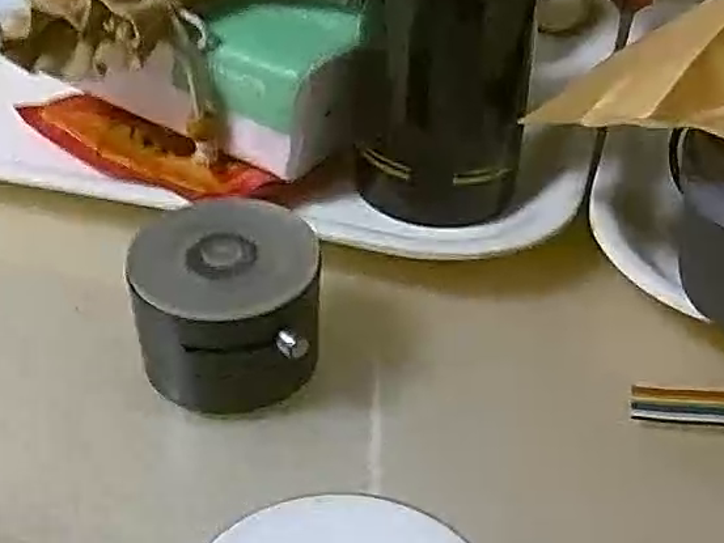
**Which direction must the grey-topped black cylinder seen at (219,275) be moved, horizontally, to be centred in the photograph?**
Right.

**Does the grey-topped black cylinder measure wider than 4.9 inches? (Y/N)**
N.

